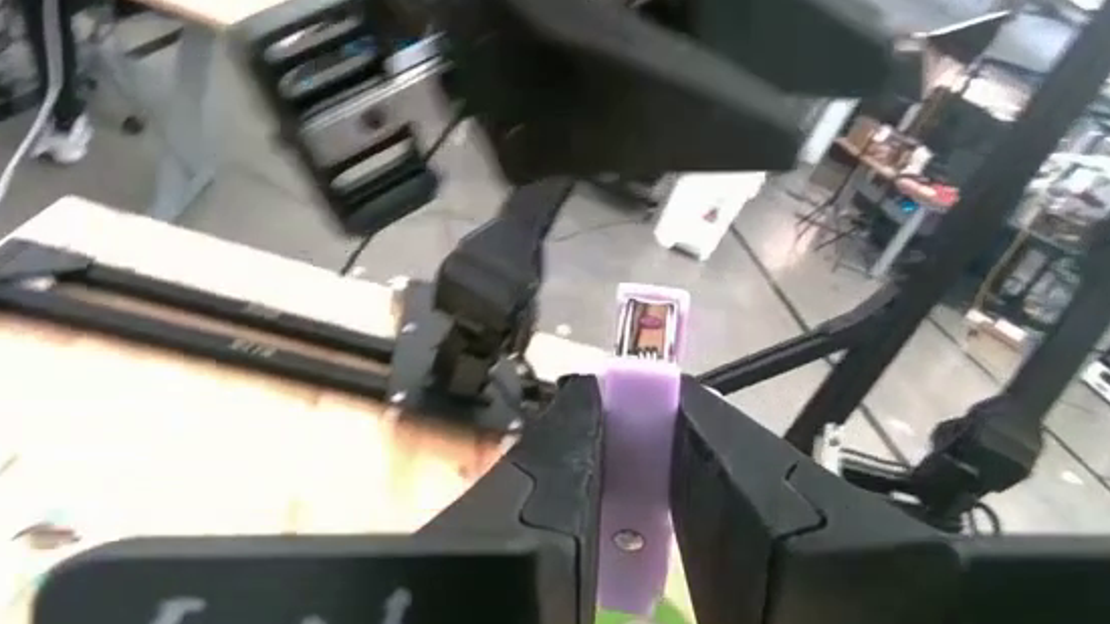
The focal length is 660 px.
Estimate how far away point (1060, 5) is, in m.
4.38
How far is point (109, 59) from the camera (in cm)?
256.0
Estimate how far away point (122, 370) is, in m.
0.50
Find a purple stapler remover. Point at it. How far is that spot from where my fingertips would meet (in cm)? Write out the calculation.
Where the fingertips would meet: at (637, 411), depth ≈ 11.0 cm
Purple stapler remover: at (640, 374), depth ≈ 9.5 cm
Forward = object depth - fingertip depth = 9.5 - 11.0 = -1.5 cm
Right of the fingertips ≈ -0.1 cm
Down from the fingertips ≈ -0.8 cm
Distance = sqrt(forward^2 + right^2 + down^2) = sqrt((-1.5)^2 + (-0.1)^2 + (-0.8)^2) = 1.7 cm
